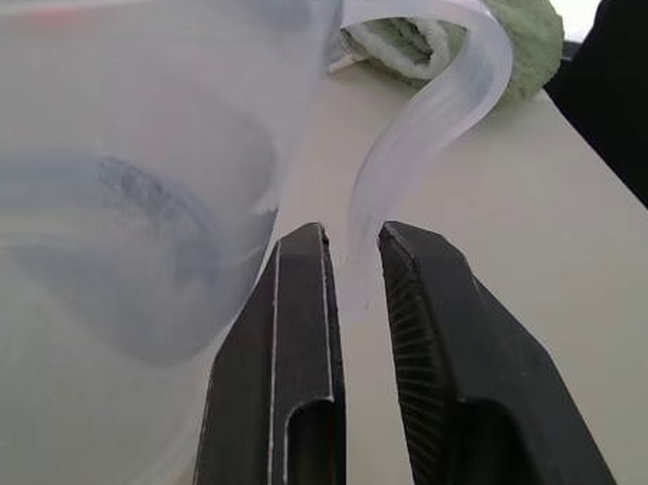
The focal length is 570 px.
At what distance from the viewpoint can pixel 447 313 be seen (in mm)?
69

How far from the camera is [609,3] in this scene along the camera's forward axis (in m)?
0.41

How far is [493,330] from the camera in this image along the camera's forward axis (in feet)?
0.22

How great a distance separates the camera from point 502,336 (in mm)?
68

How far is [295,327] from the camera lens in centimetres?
6.7

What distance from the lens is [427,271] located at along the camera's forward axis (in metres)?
0.07

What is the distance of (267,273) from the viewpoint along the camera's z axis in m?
0.08

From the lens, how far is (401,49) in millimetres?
262

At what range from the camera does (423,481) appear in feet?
0.23
